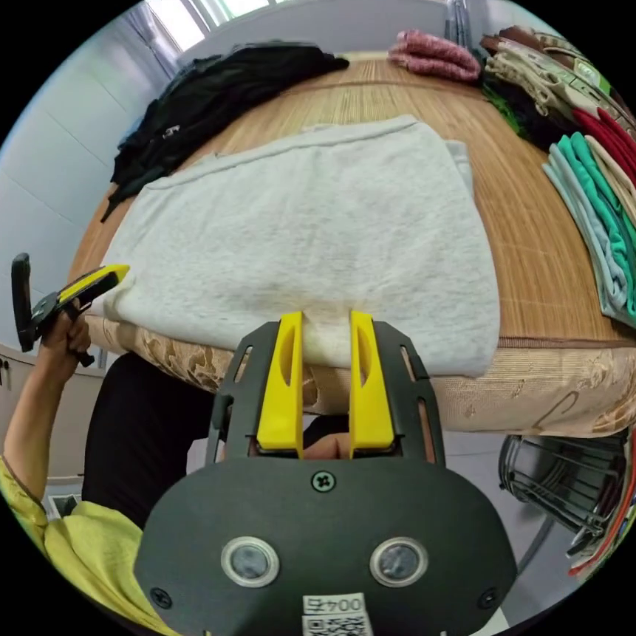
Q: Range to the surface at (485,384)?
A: ~14.6 cm
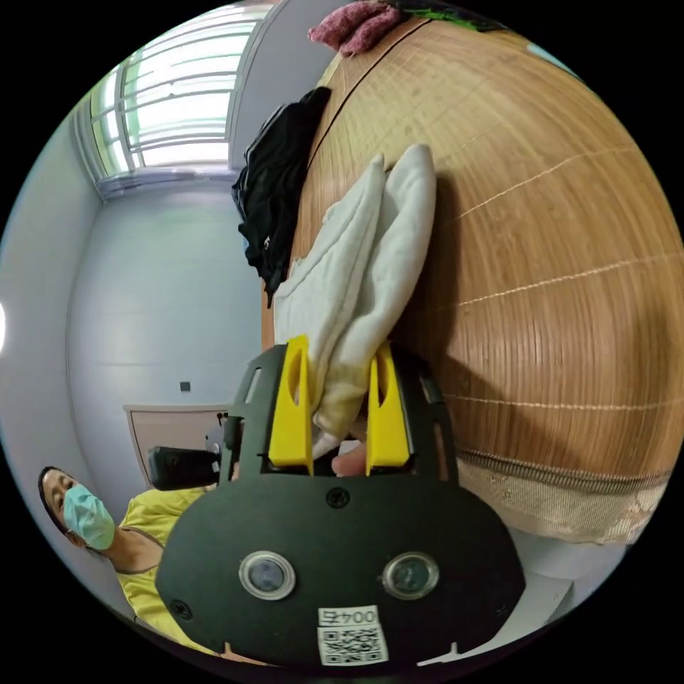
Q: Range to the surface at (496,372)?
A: ~11.5 cm
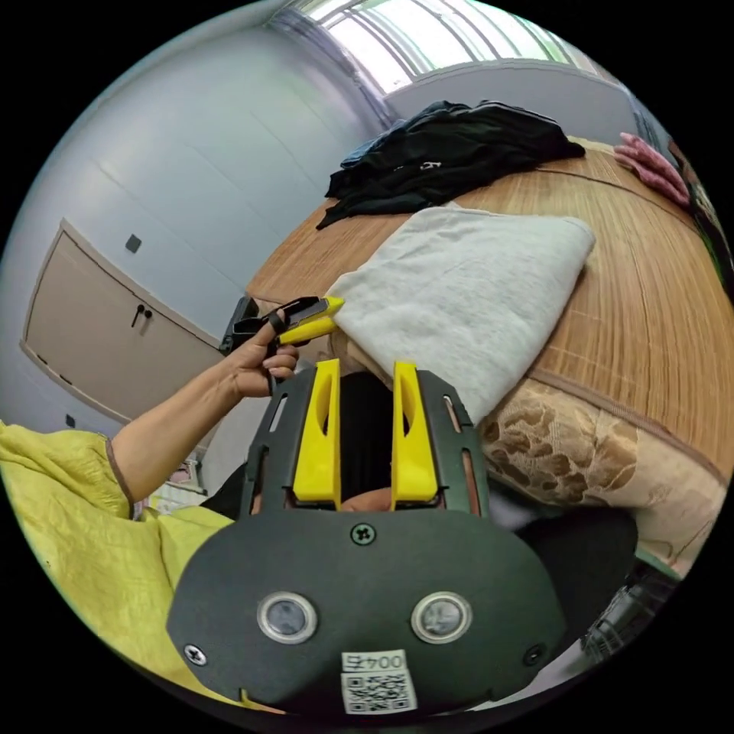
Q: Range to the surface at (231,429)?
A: ~171.0 cm
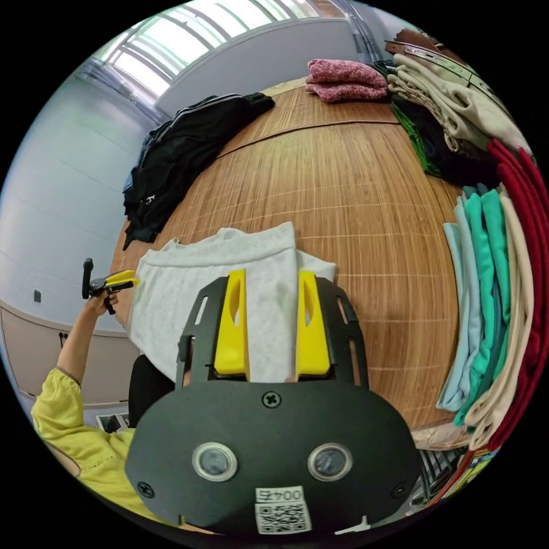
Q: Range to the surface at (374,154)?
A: ~27.4 cm
